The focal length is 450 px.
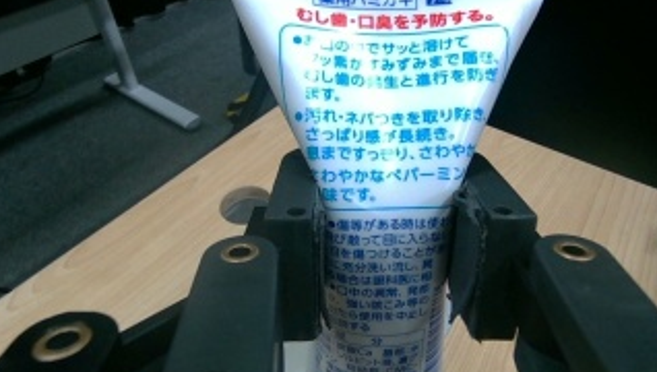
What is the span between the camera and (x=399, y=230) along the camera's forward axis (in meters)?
0.092

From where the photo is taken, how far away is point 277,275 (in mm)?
70

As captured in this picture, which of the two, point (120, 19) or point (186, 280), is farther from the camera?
point (120, 19)

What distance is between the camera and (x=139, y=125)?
5.235 ft

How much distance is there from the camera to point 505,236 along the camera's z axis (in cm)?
7.9

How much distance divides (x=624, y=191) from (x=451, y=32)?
443 millimetres

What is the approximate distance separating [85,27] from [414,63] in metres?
1.731

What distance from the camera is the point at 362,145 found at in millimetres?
89

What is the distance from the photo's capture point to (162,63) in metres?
1.912

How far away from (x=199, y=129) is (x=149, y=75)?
0.459m

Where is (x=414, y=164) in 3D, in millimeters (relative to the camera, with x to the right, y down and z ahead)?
(17, -4, 89)

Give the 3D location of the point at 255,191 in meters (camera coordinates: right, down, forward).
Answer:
(-0.071, 0.005, 0.443)

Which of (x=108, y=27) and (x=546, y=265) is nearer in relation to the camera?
(x=546, y=265)

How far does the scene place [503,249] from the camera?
80 mm

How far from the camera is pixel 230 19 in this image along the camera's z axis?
2205 mm

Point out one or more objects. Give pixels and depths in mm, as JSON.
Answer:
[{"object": "toothpaste tube", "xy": [385, 127], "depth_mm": 88}]

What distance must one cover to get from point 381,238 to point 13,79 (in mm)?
2063

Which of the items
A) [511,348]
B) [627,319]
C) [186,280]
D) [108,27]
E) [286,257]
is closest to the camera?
[627,319]
